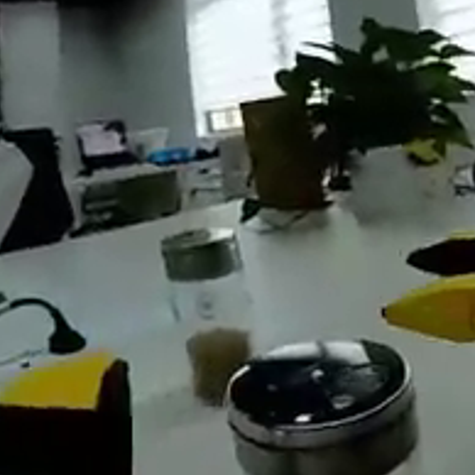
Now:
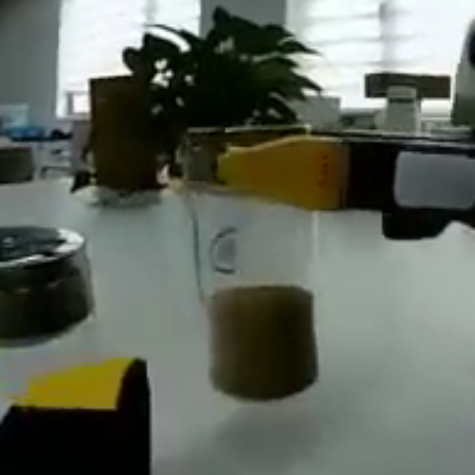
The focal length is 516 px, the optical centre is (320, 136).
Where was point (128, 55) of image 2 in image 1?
[281, 76]
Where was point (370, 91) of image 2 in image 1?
out of view
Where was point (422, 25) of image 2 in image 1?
out of view
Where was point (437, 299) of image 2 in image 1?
out of view
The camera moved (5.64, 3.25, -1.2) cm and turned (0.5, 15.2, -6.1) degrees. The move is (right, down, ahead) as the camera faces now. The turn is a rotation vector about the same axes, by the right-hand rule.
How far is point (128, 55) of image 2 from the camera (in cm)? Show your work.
In image 1: (281, 76)
Lens distortion: too large to triangulate
Depth by eye ≈ 97.1 cm
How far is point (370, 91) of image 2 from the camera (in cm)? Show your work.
In image 1: out of view, so can't triangulate
Depth by eye ≈ 188.2 cm
